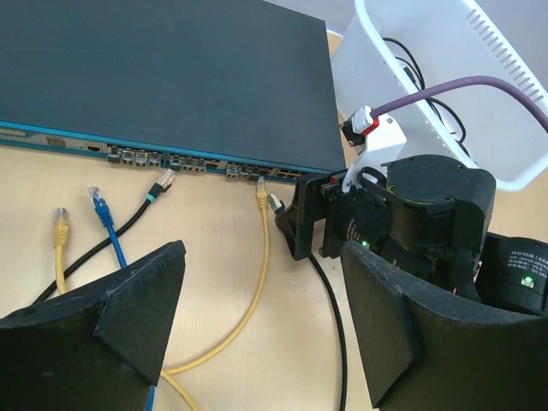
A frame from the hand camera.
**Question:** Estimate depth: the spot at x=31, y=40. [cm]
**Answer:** Roughly 34.9 cm.

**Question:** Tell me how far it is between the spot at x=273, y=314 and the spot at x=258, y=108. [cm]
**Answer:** Roughly 25.5 cm in a straight line.

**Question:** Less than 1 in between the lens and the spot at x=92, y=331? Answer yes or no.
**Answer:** No.

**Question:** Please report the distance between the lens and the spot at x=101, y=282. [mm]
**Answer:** 97 mm.

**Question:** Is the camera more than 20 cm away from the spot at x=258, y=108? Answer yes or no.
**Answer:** Yes.

